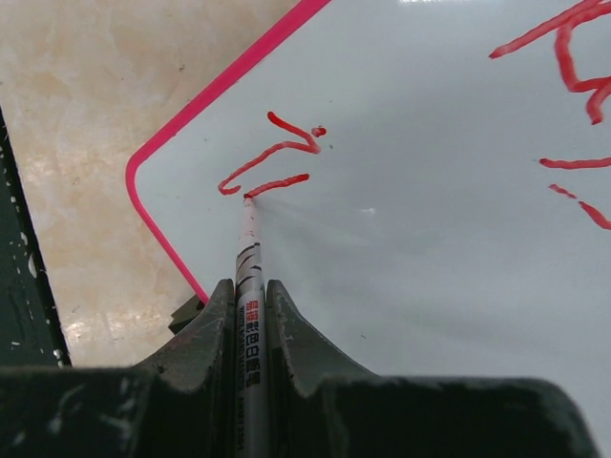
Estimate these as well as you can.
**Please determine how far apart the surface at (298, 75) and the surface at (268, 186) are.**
Roughly 49 millimeters.

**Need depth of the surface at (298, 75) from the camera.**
Roughly 147 millimeters.

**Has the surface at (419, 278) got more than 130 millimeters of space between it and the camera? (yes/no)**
Yes.

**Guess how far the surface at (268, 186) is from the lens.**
Roughly 178 millimeters.

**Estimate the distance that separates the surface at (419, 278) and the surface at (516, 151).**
Roughly 61 millimeters.

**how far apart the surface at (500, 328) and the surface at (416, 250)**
Roughly 45 millimeters.

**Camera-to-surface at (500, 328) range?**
Roughly 167 millimeters.

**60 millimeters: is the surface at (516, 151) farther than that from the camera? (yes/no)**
Yes.

